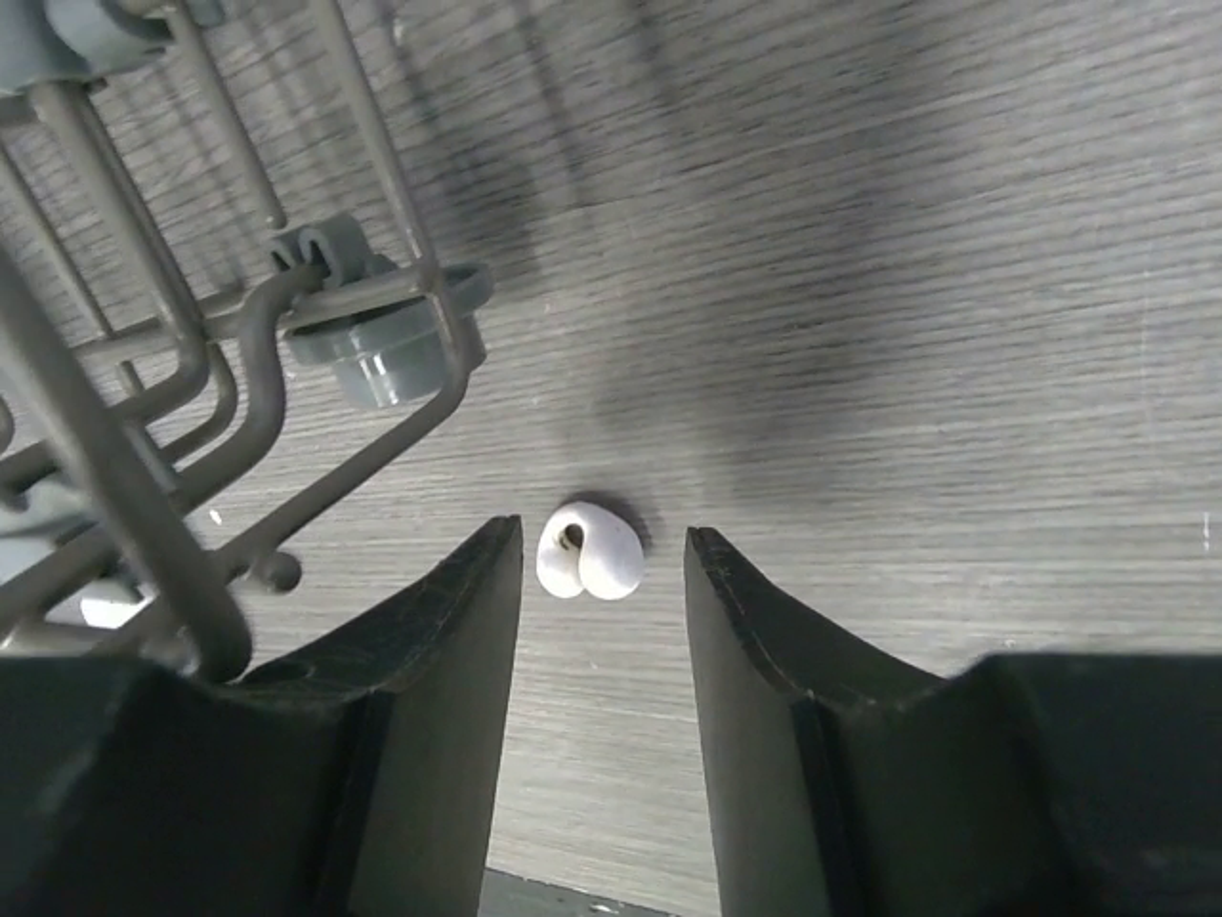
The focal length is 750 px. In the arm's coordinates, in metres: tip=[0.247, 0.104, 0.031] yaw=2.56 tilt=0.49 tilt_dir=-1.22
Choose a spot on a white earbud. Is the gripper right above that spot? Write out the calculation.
White earbud: at (592, 549)
Spot straight below the gripper: (638, 491)
Offset right in the image ≈ -0.007 m
Offset up in the image ≈ -0.012 m
Image right, in the arm's axes = (cos(yaw), sin(yaw)) = (cos(2.56), sin(2.56)) = (-0.836, 0.549)
Image up, in the arm's axes = (-sin(yaw), cos(yaw)) = (-0.549, -0.836)
Move = offset right * image right + offset up * image up = -0.007 * (-0.836, 0.549) + (-0.012) * (-0.549, -0.836) = (0.012, 0.006) m
Goal = tip + move = (0.247, 0.104) + (0.012, 0.006) = (0.259, 0.110) m
Length of the move = sqrt(0.012^2 + 0.006^2) = 0.013 m
Lined up (within 0.02 m)? 0.013 < 0.02, so yes
